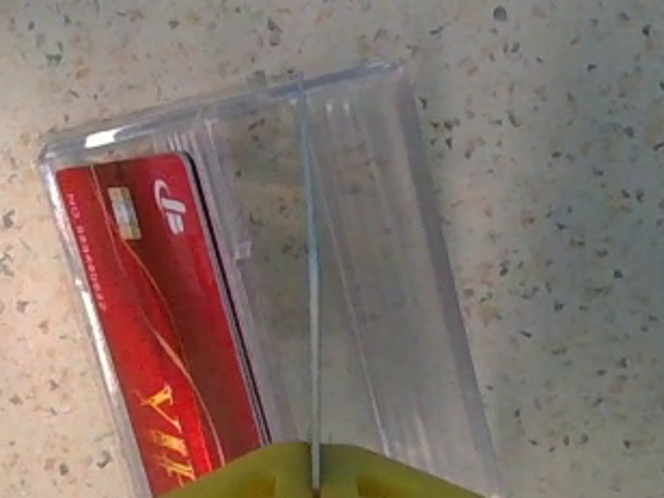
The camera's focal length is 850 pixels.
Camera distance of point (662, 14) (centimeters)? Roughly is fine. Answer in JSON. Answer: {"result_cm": 19}
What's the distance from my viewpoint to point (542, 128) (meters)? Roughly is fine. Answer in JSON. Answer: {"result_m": 0.19}
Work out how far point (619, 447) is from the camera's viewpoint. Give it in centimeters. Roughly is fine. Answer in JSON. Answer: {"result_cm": 21}
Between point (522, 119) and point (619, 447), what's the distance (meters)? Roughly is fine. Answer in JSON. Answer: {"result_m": 0.08}
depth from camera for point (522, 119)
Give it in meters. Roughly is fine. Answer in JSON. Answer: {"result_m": 0.19}
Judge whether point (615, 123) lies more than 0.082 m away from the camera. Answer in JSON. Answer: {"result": true}
